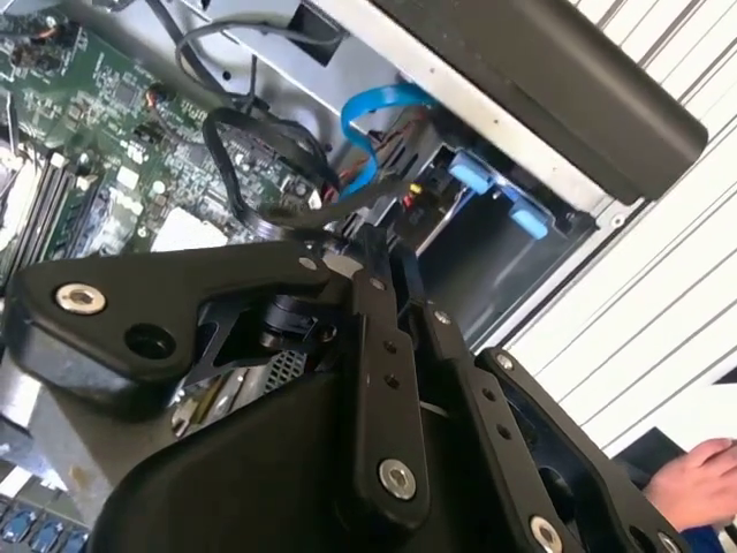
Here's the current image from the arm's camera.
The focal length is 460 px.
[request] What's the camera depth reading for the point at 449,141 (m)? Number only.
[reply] 0.178
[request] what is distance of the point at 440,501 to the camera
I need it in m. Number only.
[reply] 0.073
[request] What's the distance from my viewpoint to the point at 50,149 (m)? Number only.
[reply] 0.324
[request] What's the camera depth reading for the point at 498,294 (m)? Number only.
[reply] 0.221
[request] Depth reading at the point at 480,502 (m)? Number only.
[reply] 0.073
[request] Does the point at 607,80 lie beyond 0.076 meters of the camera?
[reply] Yes.
